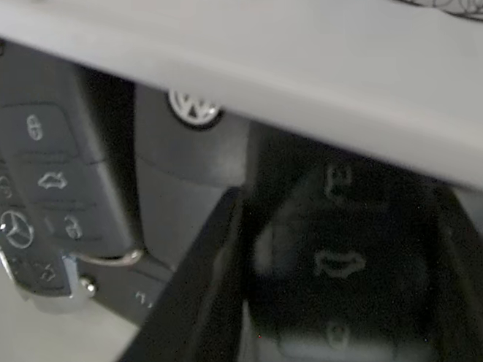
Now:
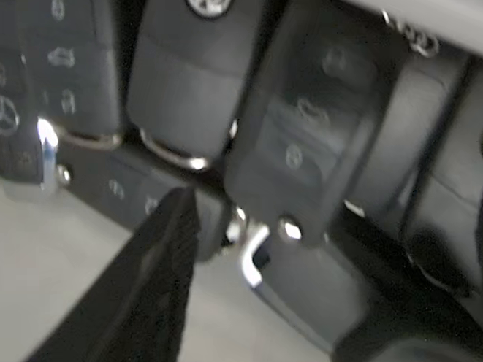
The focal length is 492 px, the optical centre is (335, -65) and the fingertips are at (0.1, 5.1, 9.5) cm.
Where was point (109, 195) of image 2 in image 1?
[137, 305]
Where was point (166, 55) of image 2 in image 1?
[169, 178]
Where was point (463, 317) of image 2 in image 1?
out of view
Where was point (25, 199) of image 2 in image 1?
[57, 310]
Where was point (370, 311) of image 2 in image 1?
out of view
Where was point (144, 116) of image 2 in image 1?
[152, 240]
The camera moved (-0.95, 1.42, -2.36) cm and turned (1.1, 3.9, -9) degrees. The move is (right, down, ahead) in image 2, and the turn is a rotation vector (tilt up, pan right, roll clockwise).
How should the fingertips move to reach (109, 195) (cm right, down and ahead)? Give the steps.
Match in image 1: (137, 305)
Lens distortion: small
With the camera's turn undone = (137, 305) rotated by (-1.1, -3.9, 9) degrees = (34, 293)
Parallax in y = 293 − 195 = 98 px
Pixels from centre = 293 − (-65) = 358 px
Depth = (focal length × move down − pixels from centre × move ahead) / parallax = (492 × 1.42 − 358 × (-2.36)) / 98 = (698.64 − (-844.88)) / 98 = 1543.52 / 98 = 15.8 cm
Right of the camera ≈ -7.2 cm
Down from the camera ≈ 7.8 cm
From the fingertips = (right, down, depth) − fingertips = (-7.2, 7.8, 15.8) − (0.1, 5.1, 9.5) = (-7.3, 2.7, 6.3) cm
Between the fingers? no
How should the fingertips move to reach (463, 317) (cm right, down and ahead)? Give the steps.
Match in image 1: out of view, so can't triangulate
Depth by eye ≈ 13.9 cm
Right of the camera ≈ 3.6 cm
Down from the camera ≈ 10.1 cm
From the fingertips = (right, down, depth) − fingertips = (3.6, 10.1, 13.9) − (0.1, 5.1, 9.5) = (3.5, 5.0, 4.4) cm
Between the fingers? no
